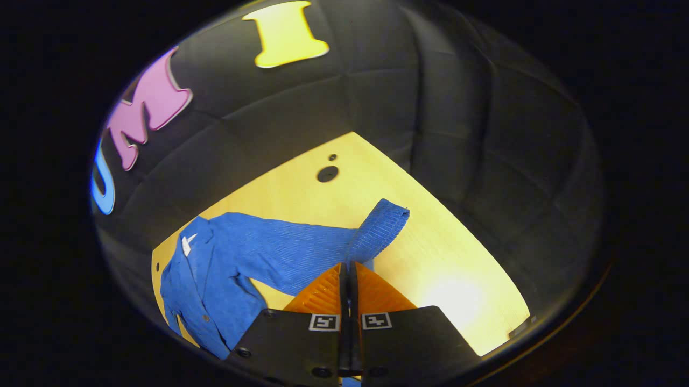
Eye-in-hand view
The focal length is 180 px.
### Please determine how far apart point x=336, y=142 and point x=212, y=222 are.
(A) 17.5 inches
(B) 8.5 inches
(A)

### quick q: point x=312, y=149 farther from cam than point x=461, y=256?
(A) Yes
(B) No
(A)

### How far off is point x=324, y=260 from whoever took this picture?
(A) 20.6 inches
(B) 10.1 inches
(B)

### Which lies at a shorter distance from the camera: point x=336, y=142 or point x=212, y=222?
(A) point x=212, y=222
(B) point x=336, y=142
(A)

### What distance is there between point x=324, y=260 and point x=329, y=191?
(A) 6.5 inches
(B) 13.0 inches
(A)

